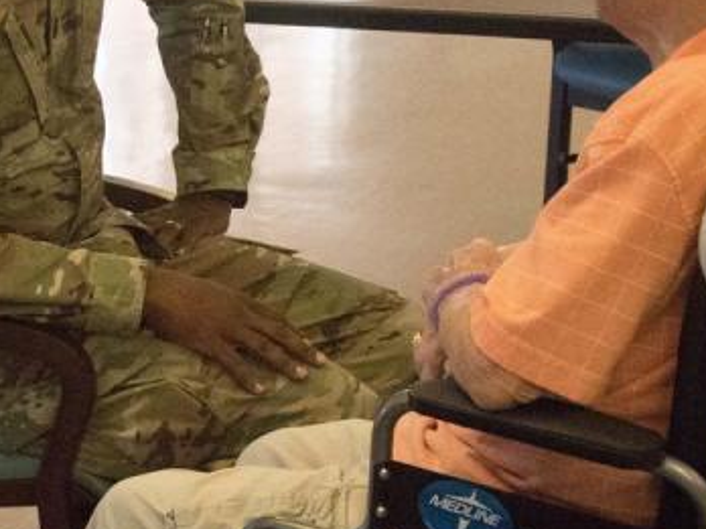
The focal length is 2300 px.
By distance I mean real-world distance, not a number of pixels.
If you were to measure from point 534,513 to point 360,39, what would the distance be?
4.27 meters

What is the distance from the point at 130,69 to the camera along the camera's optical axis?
5865mm

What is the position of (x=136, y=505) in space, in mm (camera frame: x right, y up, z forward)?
(-200, -223, 2117)

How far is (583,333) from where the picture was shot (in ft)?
6.10

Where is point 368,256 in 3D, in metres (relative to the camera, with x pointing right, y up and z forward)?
(0.03, 0.02, 4.34)

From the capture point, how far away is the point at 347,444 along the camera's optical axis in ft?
7.55

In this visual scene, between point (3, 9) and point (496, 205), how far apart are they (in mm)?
2349

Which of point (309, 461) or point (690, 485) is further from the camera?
point (309, 461)

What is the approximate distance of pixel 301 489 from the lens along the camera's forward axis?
6.97 feet

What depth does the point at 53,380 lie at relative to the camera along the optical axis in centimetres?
240

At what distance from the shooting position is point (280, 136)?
17.1ft

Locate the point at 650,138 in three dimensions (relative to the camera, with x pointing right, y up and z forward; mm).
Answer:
(236, 100, 1840)

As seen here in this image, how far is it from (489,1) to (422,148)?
1860 millimetres

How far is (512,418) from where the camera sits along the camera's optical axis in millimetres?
1850

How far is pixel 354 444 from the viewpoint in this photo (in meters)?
2.30

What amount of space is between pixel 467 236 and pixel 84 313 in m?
2.20

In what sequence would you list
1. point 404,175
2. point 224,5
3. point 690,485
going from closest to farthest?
point 690,485, point 224,5, point 404,175

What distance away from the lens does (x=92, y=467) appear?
7.84 feet

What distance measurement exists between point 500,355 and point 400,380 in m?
0.77

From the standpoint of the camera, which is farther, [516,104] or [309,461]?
[516,104]

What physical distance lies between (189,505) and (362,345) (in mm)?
579

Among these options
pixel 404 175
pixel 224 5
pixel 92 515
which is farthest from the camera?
pixel 404 175
